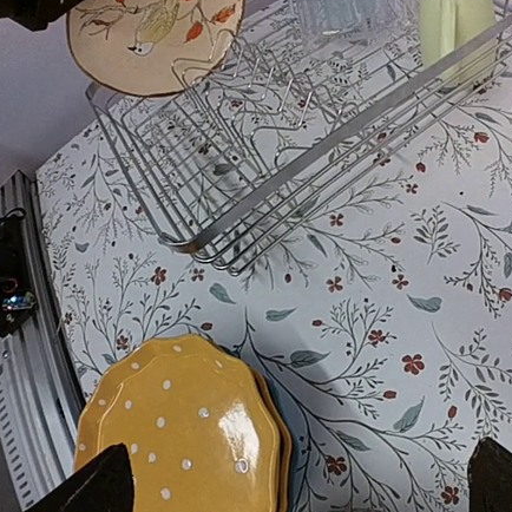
To centre the pale green mug in a zoomed-in view, which direction should the image itself be dragged, left or right?
Answer: left
Suppose a grasp at the current spot misses the pale green mug. Seen from the camera, which side of the pale green mug did the empty grasp land on, right or left?
Answer: left
